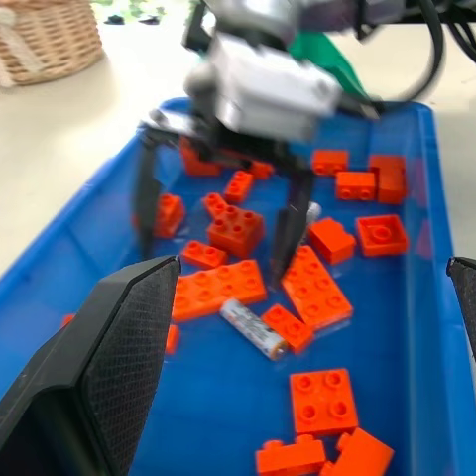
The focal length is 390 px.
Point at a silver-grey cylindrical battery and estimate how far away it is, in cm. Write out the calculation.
Pixel: (235, 312)
Edge pixels: (225, 302), (283, 355)
Size in the image = √((283 - 225)² + (355 - 302)²) = 79 px
True size ≈ 4.8 cm
Depth = focal length × true size / size in the image = 390 × 4.8 / 79 = 23.7 cm
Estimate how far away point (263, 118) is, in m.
0.167
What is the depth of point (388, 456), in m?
0.169
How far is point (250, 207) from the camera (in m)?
0.319
